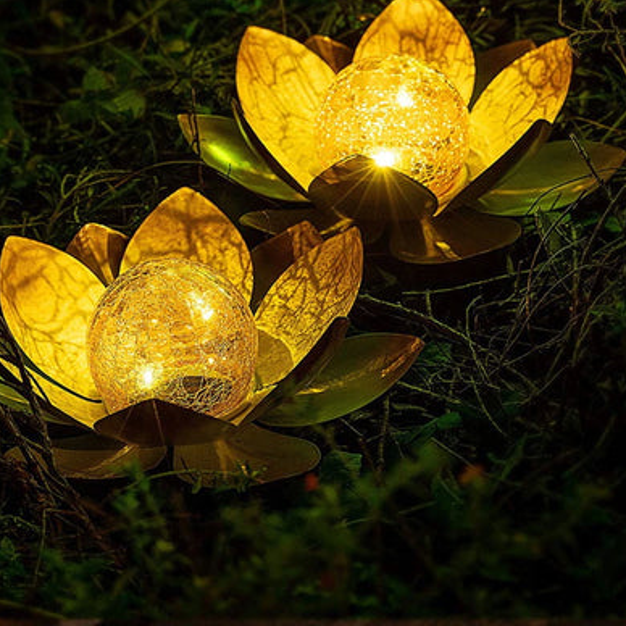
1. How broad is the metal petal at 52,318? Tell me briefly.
Maybe 1.9 in.
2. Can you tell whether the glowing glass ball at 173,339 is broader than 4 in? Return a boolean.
false
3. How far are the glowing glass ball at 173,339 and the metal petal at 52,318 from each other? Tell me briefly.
It's about 3.1 in.
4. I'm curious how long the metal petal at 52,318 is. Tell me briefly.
Around 3.6 in, longest side.
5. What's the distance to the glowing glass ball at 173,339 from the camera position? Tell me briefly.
32.3 in or so.
